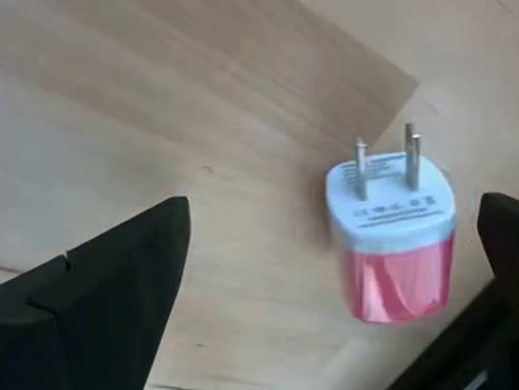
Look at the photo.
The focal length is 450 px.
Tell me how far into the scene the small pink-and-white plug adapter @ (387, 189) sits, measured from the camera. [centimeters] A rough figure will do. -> 11 cm.
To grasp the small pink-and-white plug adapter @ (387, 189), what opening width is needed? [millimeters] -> 30 mm.
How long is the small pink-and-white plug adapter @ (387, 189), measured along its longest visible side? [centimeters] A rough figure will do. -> 4 cm.
